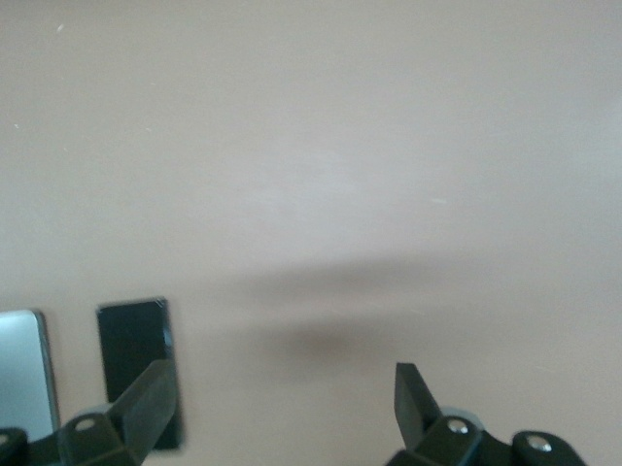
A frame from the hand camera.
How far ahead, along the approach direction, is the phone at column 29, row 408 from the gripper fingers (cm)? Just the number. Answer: 21.2
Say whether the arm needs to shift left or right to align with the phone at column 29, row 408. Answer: left
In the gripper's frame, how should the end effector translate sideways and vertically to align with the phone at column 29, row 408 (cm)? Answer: left by 28.3; down by 14.7
